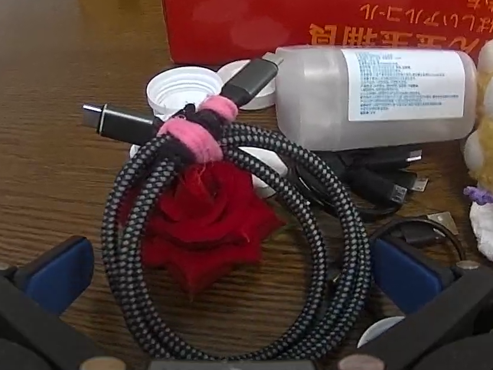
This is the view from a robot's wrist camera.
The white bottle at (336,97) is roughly 4.0 centimeters across.
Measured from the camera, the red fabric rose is 14.4 centimeters away.
